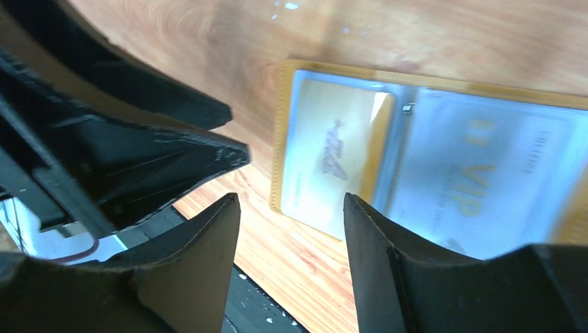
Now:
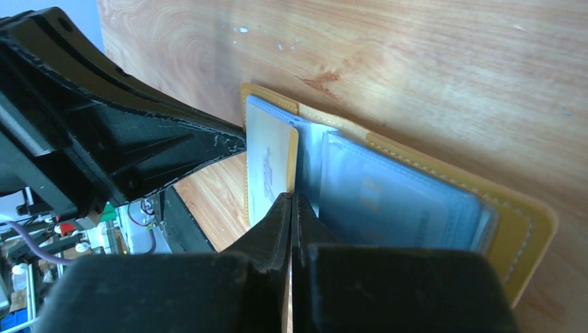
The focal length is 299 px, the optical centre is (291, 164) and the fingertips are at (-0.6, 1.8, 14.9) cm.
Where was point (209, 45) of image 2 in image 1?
[230, 14]
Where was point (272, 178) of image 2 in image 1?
[341, 151]
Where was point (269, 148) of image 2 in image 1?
[339, 119]
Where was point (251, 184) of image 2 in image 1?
[294, 163]
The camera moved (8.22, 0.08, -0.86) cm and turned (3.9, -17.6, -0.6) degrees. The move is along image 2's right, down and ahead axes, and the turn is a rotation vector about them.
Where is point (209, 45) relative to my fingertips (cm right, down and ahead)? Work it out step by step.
Match in image 1: (230, 14)
Lens distortion: small
With the camera's turn undone = (230, 14) rotated by (-3.9, 17.6, 0.6) degrees = (325, 40)
Disparity in x = 325 - 209 = 116 px
Pixels from centre = 325 - 291 = 34 px
Depth = (focal length × move right - pixels from centre × move ahead) / disparity = (299 × 8.22 - 34 × (-0.86)) / 116 = (2457.78 - (-29.24)) / 116 = 2487.02 / 116 = 21.4 cm
Right of the camera = (x - centre x) × depth / focal length = (209 - 291) × 21.4 / 299 = -5.9 cm
Down from the camera = (y - centre y) × depth / focal length = (45 - 164) × 21.4 / 299 = -8.5 cm
Offset = (right, down, depth) - fingertips = (-5.9, -8.5, 21.4) - (-0.6, 1.8, 14.9) = (-5.3, -10.3, 6.5) cm
Would closing now pinch that exact spot? no
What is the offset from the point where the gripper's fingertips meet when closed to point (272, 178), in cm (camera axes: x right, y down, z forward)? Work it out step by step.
Match in image 1: (341, 151)
Lens distortion: small
With the camera's turn undone = (341, 151) rotated by (-3.9, 17.6, 0.6) degrees = (444, 172)
Disparity in x = 444 - 272 = 172 px
Pixels from centre = 444 - 291 = 153 px
Depth = (focal length × move right - pixels from centre × move ahead) / disparity = (299 × 8.22 - 153 × (-0.86)) / 172 = (2457.78 - (-131.58)) / 172 = 2589.36 / 172 = 15.1 cm
Right of the camera = (x - centre x) × depth / focal length = (272 - 291) × 15.1 / 299 = -1.0 cm
Down from the camera = (y - centre y) × depth / focal length = (178 - 164) × 15.1 / 299 = 0.7 cm
Offset = (right, down, depth) - fingertips = (-1.0, 0.7, 15.1) - (-0.6, 1.8, 14.9) = (-0.4, -1.1, 0.2) cm
Would closing now pinch that exact spot? maybe
